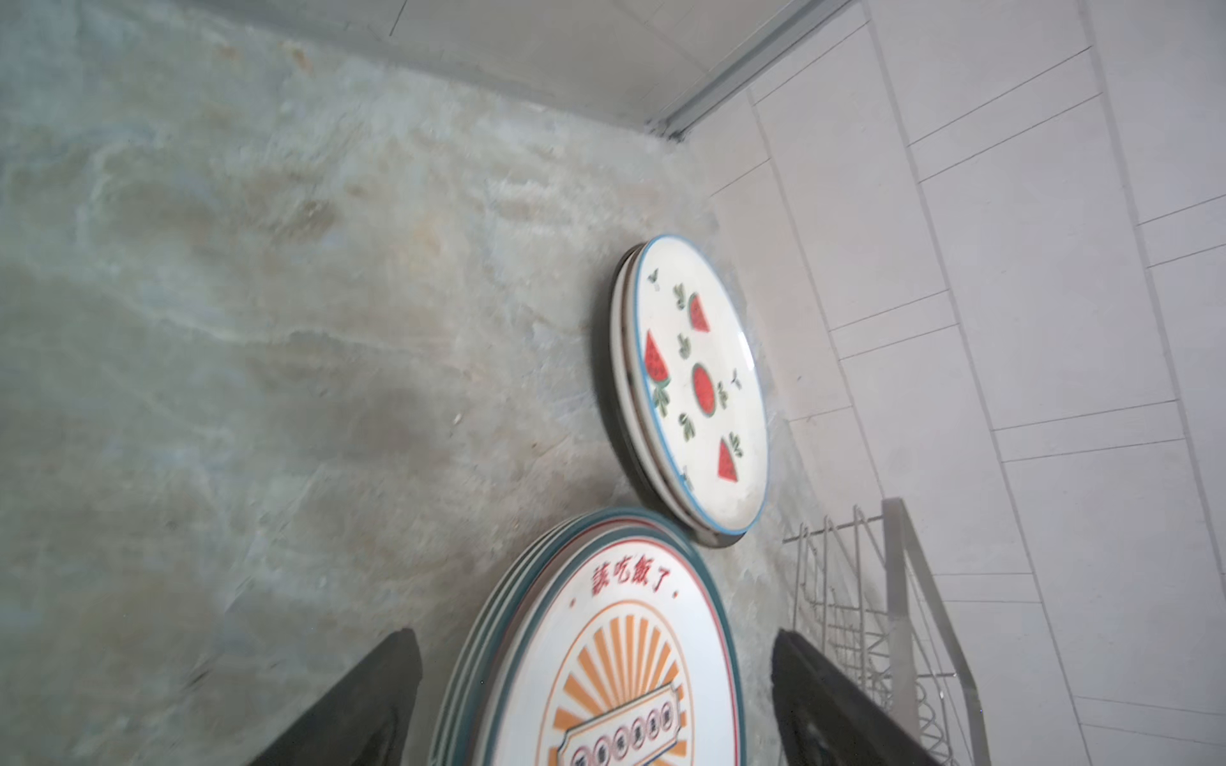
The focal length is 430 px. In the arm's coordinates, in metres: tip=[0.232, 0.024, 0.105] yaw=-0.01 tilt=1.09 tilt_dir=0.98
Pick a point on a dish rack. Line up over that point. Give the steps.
Dish rack: pixel (908, 658)
Where the gripper would land: (384, 631)
Offset right in the image ~ 0.299 m
Offset up in the image ~ -0.028 m
Image right, in the arm's axes = (cos(yaw), sin(yaw)) = (cos(-0.01), sin(-0.01)) = (1.000, -0.010)
Image up, in the arm's axes = (-sin(yaw), cos(yaw)) = (0.010, 1.000)
Move = offset right * image right + offset up * image up = 0.299 * (1.000, -0.010) + (-0.028) * (0.010, 1.000) = (0.299, -0.031) m
New position = tip + move = (0.232, 0.024) + (0.299, -0.031) = (0.531, -0.007) m
Distance to move = sqrt(0.299**2 + (-0.031)**2) = 0.301 m
Lined up before moving (within 0.02 m)? 0.301 >= 0.02, so no
